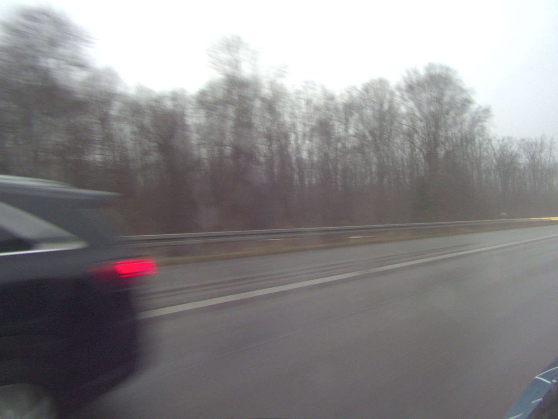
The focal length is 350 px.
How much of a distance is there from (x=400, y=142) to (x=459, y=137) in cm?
874

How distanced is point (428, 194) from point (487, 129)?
13.5 m

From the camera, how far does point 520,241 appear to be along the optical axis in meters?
16.5

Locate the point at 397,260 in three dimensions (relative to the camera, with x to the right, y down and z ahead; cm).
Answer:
(340, 142, 1010)

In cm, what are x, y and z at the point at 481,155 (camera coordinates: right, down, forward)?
(2873, -736, 4992)

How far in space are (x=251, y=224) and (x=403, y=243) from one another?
613 inches

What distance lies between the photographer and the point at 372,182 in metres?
57.6

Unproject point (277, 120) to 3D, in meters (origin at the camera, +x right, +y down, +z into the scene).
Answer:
(-0.01, -0.59, 2.40)

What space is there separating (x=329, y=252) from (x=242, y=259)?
3.41 meters

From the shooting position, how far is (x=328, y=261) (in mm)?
9821

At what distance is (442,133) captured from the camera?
53.3 meters

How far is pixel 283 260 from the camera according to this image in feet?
32.0

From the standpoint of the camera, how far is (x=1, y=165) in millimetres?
1903

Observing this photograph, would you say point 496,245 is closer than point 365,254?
No

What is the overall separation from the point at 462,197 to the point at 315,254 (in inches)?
1648

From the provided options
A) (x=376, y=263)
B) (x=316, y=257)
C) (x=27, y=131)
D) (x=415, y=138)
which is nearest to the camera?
(x=376, y=263)

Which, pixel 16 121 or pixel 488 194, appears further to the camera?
pixel 488 194

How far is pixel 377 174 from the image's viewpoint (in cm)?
5781

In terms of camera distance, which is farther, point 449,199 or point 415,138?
point 415,138

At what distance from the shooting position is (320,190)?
19.9m

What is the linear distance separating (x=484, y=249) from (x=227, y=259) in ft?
31.5

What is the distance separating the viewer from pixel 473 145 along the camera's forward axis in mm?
53760

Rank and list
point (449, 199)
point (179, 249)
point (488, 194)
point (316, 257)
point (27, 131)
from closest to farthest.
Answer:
1. point (316, 257)
2. point (179, 249)
3. point (27, 131)
4. point (449, 199)
5. point (488, 194)
